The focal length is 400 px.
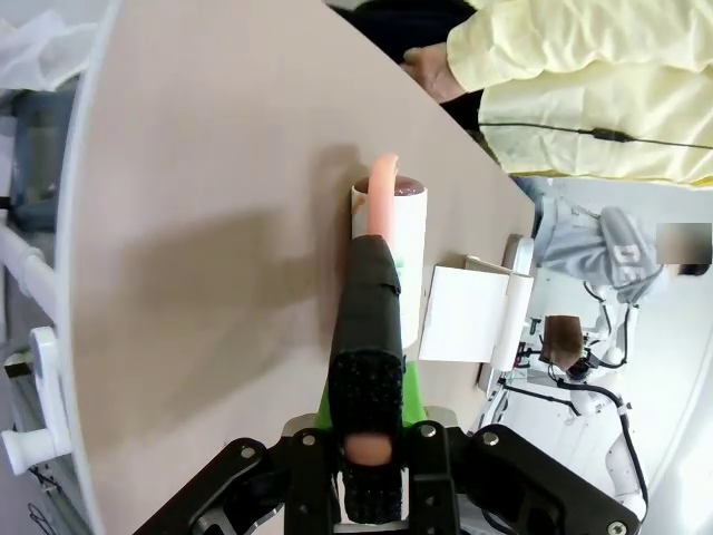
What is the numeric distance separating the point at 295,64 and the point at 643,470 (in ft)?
4.425

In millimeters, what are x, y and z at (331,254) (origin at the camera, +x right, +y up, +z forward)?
(-19, 19, 232)

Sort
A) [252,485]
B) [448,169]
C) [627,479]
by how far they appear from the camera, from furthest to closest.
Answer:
1. [627,479]
2. [448,169]
3. [252,485]

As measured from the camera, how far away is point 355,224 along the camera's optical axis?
0.752 feet

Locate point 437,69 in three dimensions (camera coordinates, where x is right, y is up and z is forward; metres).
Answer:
(0.099, 0.297, 0.487)

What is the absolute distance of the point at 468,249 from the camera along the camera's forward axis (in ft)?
1.669

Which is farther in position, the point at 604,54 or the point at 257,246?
the point at 604,54

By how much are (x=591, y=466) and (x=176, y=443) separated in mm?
4353

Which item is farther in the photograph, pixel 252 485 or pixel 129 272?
pixel 129 272

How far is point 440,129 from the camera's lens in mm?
335

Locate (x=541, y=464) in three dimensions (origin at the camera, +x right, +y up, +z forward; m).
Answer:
(0.046, -0.045, 0.090)

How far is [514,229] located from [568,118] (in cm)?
32.7

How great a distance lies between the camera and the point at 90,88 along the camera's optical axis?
3.64 inches

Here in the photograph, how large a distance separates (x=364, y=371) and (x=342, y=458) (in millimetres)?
29

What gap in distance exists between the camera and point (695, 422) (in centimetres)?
280.9

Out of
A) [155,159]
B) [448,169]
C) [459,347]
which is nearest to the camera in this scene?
[155,159]

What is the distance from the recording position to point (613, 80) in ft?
1.432

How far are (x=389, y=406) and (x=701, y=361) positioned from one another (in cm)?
448.9

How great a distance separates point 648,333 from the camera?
3292mm

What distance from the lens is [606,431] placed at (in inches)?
130.21

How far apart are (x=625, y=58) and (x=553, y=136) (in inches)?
7.75

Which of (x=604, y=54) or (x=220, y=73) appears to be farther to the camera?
(x=604, y=54)

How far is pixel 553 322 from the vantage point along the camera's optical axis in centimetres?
103.5
